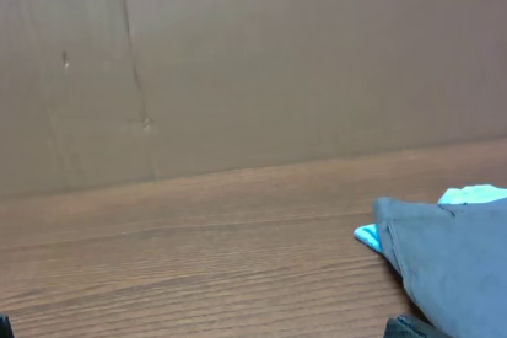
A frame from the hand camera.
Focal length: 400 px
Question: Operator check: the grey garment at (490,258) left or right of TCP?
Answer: right

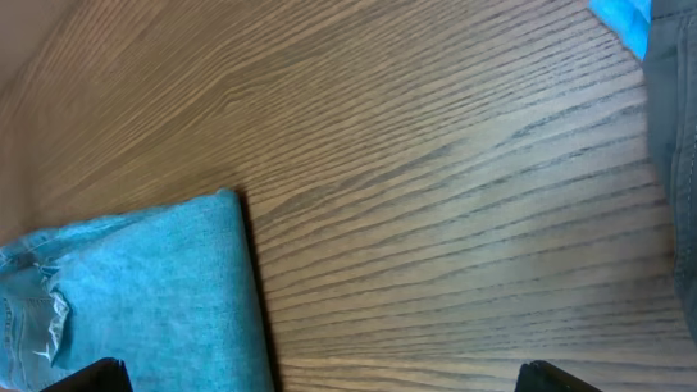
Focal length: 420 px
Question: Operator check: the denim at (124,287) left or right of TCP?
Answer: left

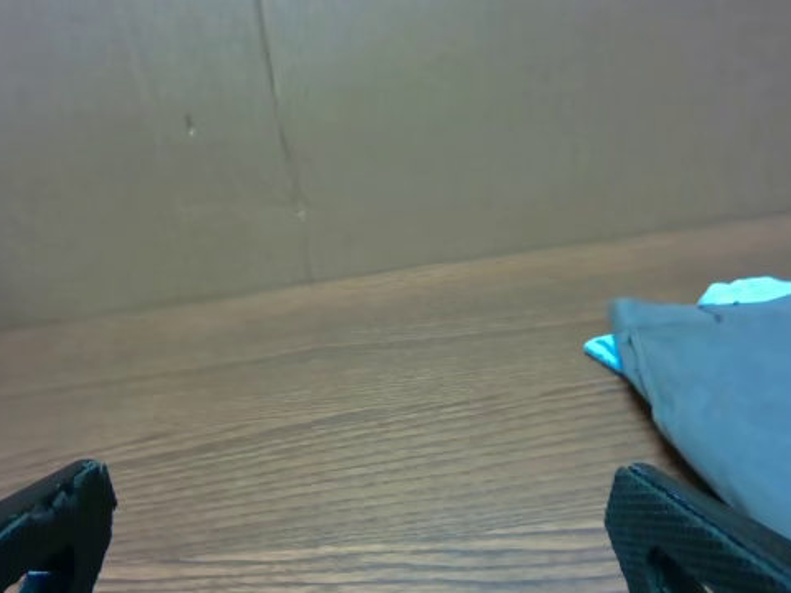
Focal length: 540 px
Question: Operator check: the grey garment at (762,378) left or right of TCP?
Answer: right

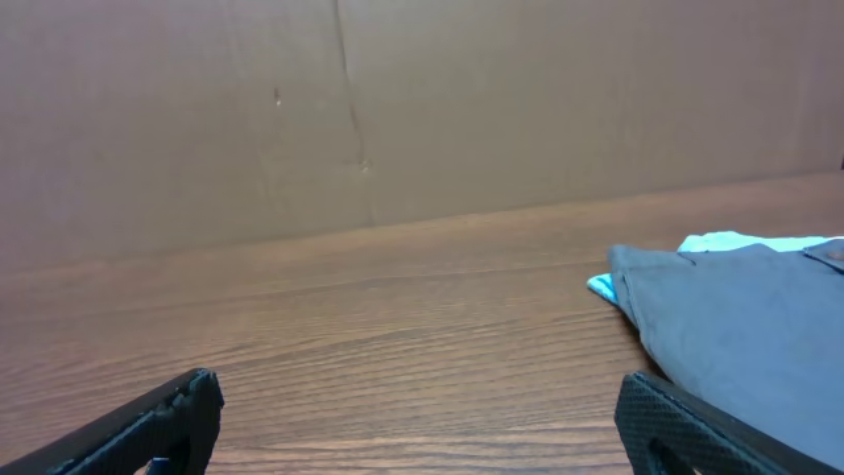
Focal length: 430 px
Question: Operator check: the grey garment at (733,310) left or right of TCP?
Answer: right

